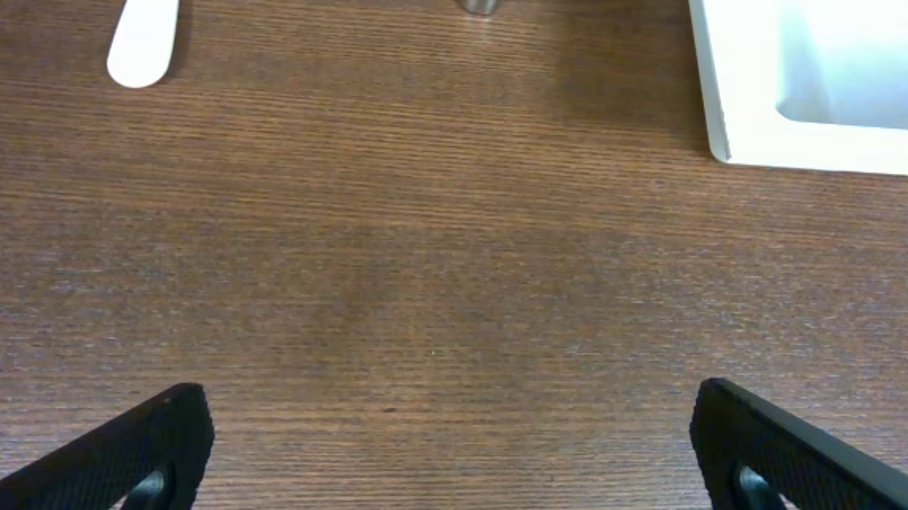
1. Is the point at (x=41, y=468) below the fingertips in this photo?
yes
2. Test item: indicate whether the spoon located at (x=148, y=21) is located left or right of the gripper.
left
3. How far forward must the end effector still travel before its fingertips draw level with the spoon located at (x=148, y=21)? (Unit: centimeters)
14.3
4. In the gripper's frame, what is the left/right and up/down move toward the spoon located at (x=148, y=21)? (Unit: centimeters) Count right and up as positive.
(-12.0, 5.8)
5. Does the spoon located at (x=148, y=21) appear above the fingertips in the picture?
yes
